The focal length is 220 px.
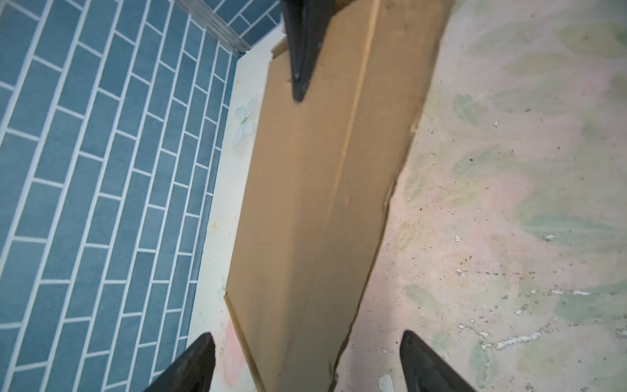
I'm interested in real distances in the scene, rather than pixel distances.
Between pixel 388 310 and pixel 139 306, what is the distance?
0.51m

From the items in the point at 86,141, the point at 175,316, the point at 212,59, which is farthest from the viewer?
the point at 212,59

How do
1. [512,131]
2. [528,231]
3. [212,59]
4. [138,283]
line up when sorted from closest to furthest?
[528,231], [512,131], [138,283], [212,59]

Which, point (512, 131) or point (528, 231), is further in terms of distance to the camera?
point (512, 131)

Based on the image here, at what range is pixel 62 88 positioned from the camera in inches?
15.56

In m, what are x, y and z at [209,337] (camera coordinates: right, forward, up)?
(-0.039, 0.091, -0.047)

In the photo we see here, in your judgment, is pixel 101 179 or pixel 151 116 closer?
pixel 101 179

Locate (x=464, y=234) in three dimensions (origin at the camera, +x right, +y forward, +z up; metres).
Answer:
(0.161, 0.221, -0.019)

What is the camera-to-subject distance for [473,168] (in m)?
0.23

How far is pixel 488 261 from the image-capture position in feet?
0.67

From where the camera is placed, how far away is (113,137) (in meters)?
0.45

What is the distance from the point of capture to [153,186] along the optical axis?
49.9 centimetres

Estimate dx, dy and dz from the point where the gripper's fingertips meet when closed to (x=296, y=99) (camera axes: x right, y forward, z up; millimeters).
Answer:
(-5, 68, 130)

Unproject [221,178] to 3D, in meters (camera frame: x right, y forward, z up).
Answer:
(-0.211, 0.559, 0.083)

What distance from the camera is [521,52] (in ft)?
0.73

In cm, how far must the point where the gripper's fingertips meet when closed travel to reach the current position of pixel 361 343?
20.5

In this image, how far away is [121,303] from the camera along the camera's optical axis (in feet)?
1.47

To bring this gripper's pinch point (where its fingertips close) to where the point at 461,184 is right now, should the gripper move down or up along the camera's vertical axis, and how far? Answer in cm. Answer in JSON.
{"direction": "up", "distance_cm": 8.0}

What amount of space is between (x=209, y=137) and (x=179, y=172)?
12.4cm

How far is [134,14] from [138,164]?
30.9 centimetres

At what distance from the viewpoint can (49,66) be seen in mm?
385

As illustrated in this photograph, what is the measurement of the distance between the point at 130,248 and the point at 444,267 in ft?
1.85

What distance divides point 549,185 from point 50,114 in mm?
697

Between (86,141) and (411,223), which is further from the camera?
(86,141)

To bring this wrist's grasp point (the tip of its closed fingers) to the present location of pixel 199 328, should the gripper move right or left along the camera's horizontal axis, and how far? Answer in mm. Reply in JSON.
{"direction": "left", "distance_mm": 233}

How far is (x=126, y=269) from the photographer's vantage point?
457 millimetres

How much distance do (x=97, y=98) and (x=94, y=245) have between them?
0.876 ft
